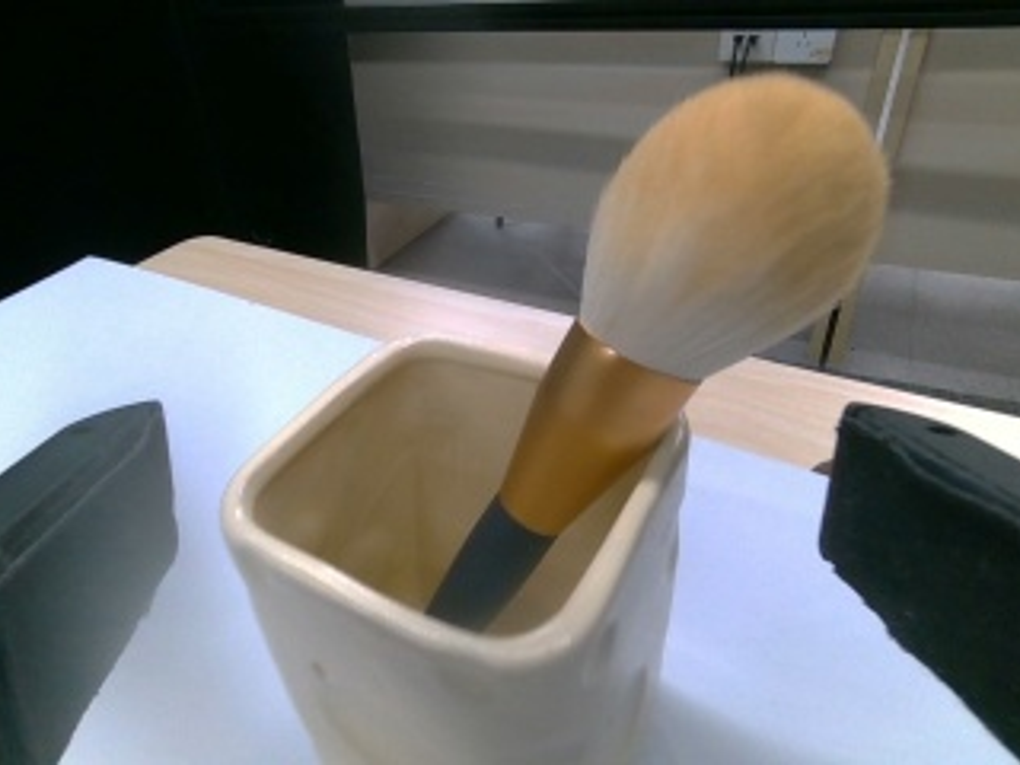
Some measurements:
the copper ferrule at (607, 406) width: 0.023 metres.
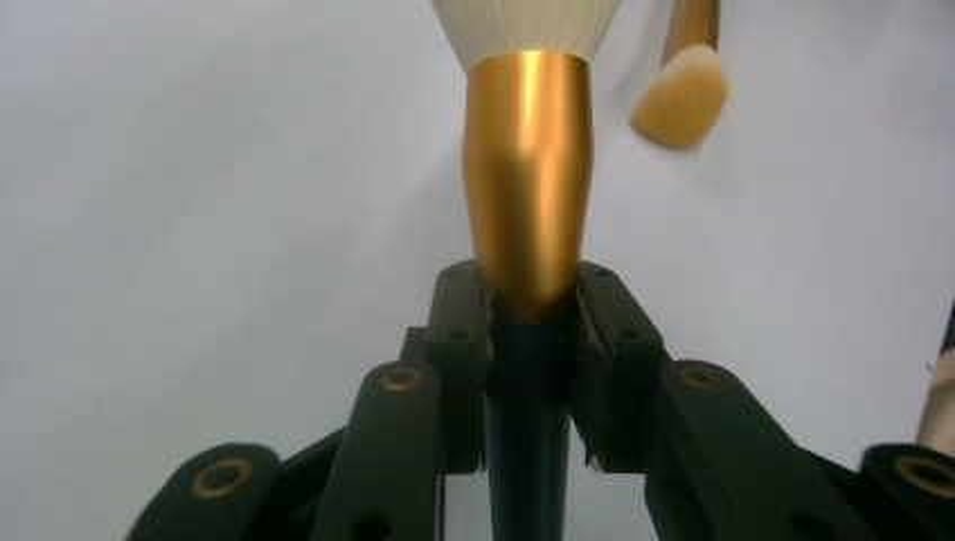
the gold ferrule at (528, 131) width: 0.020 metres.
